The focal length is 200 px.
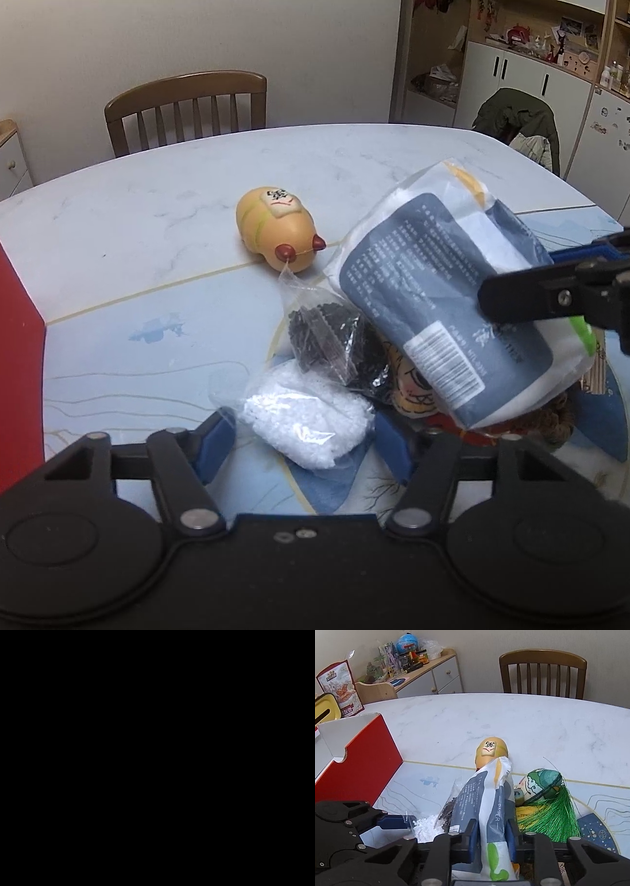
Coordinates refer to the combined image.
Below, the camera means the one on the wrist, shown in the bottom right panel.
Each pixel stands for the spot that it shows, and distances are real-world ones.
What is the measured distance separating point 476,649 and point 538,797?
43.50 inches

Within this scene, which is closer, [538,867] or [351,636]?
[538,867]

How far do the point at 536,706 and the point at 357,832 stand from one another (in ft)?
1.457

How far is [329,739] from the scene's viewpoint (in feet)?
1.408

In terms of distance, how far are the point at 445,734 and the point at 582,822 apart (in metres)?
0.313

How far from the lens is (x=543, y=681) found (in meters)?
1.000

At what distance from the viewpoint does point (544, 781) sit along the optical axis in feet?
0.682

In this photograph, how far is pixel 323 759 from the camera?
1.446 ft

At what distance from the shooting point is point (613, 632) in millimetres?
719

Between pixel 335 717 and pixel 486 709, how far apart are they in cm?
57.8

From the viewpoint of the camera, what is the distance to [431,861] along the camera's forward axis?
0.221 ft

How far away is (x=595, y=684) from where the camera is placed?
0.945 m

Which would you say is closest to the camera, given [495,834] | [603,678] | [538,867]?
[538,867]

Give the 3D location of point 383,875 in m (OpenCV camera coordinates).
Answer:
(-0.030, 0.038, 0.054)

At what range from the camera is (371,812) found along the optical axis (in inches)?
8.18

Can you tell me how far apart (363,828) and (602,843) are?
10.75 inches

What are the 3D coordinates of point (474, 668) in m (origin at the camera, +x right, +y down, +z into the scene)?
(-0.001, -0.549, 1.167)

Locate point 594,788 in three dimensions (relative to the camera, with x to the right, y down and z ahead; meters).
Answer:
(0.174, 0.041, 0.251)

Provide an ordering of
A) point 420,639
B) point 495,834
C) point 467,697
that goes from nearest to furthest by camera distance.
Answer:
1. point 495,834
2. point 467,697
3. point 420,639

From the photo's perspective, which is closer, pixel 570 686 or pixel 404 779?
pixel 404 779

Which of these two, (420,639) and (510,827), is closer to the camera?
(510,827)

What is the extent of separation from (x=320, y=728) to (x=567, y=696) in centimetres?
107.1

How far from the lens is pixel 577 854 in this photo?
0.065m
